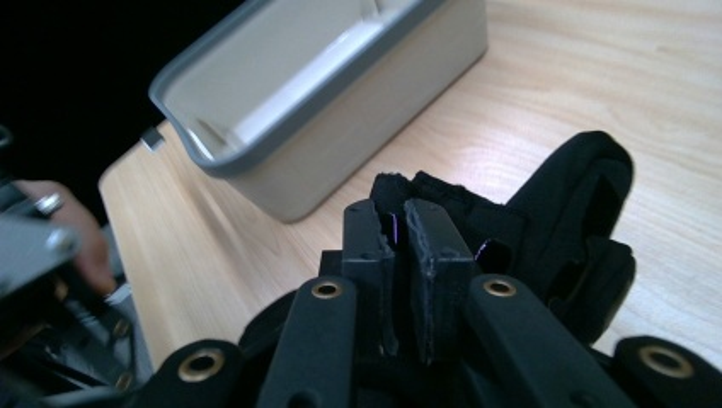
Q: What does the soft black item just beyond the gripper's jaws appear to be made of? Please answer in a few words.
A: Black fabric
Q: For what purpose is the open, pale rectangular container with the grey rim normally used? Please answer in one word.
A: Storage
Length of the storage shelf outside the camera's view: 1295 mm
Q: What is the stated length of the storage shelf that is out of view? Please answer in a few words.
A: 1295 mm
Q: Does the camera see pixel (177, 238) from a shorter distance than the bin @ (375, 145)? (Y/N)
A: N
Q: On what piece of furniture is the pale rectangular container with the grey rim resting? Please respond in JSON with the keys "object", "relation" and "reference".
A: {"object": "pale rectangular container", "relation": "on", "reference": "table"}
